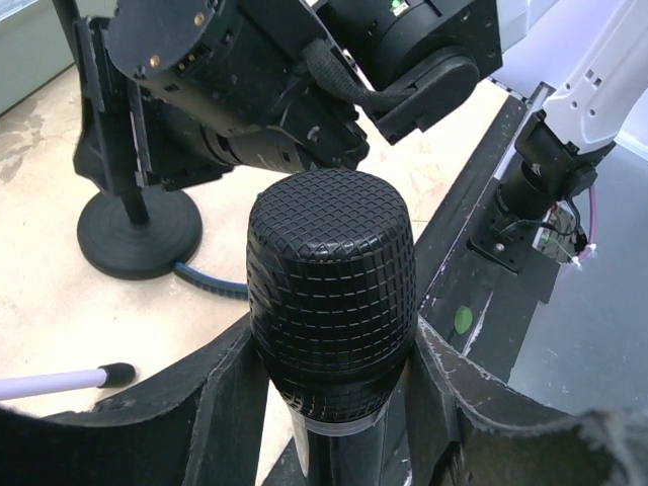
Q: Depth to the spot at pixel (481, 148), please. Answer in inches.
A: I'd estimate 23.6 in.
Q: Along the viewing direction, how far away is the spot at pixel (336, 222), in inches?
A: About 3.6 in.
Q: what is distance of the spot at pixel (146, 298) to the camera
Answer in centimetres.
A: Somewhere near 40.8 cm.
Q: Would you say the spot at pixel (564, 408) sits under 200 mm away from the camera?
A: Nope
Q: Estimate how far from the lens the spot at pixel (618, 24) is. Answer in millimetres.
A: I'd say 326 mm.
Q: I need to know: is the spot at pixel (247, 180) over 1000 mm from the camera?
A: Nope
